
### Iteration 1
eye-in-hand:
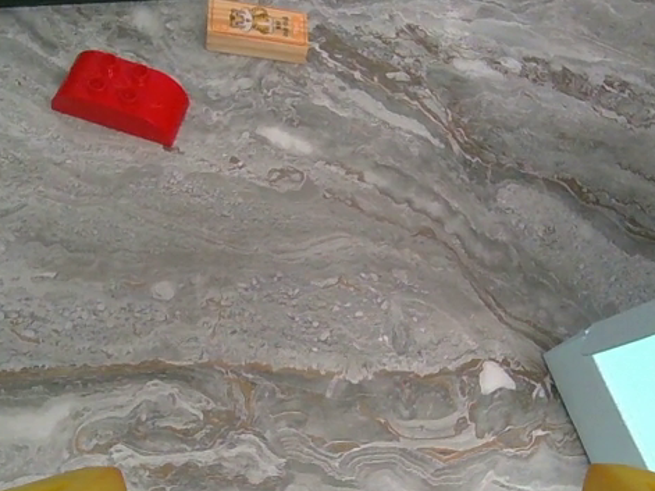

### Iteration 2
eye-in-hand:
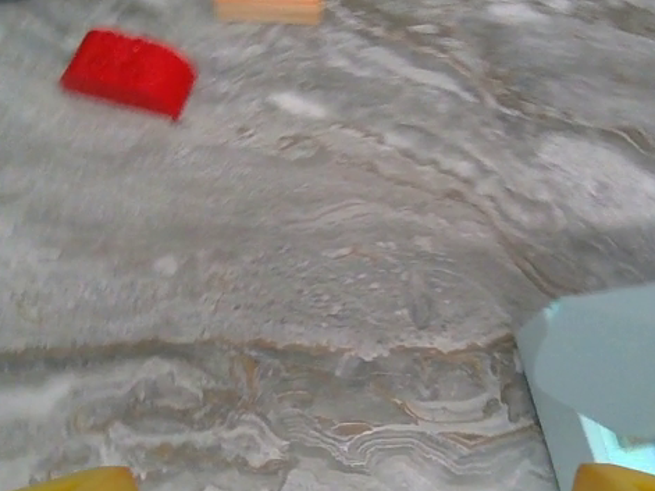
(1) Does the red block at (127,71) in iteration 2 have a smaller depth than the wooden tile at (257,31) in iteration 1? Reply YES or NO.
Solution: YES
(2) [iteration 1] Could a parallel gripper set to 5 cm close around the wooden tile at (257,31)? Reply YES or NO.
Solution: YES
